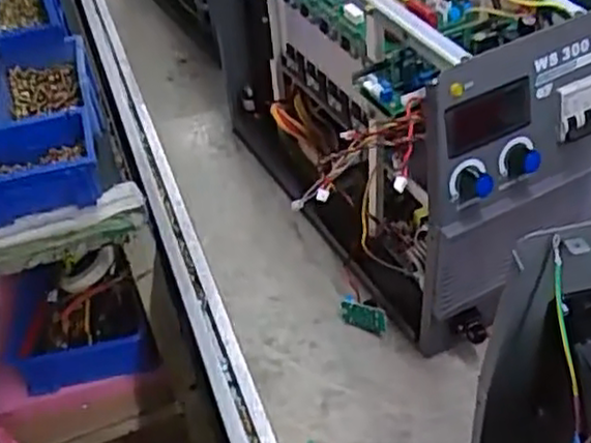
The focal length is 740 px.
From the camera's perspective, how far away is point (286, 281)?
80.6 cm

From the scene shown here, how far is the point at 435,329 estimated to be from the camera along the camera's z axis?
0.69 meters

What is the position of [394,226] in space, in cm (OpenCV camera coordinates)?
(10.7, 0.5, 79.1)

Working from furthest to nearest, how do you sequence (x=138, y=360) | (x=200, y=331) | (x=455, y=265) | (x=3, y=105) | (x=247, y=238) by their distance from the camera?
(x=138, y=360) → (x=3, y=105) → (x=247, y=238) → (x=200, y=331) → (x=455, y=265)

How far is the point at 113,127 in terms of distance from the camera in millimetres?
986

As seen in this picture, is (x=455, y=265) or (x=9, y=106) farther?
(x=9, y=106)

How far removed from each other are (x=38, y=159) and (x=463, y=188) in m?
0.55

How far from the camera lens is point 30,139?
0.89 meters

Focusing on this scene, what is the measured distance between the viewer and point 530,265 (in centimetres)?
41.6

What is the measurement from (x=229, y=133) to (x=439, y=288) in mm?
466

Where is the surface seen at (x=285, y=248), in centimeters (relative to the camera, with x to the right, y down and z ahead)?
(-1.2, 3.2, 85.2)

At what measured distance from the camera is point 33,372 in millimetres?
1087

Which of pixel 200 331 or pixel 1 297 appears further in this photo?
pixel 1 297

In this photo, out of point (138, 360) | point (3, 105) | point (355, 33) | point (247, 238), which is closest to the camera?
point (355, 33)

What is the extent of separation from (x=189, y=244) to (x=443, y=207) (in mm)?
378

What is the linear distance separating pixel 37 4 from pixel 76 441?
64.0 centimetres

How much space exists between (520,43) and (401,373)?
0.33 meters

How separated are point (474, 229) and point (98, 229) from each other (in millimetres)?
463

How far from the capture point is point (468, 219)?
1.937ft

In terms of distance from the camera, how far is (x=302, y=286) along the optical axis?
793 mm

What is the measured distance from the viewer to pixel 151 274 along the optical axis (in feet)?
3.03

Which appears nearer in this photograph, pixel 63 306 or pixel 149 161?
pixel 149 161

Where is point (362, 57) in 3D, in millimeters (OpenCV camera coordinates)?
(62, -152, 685)
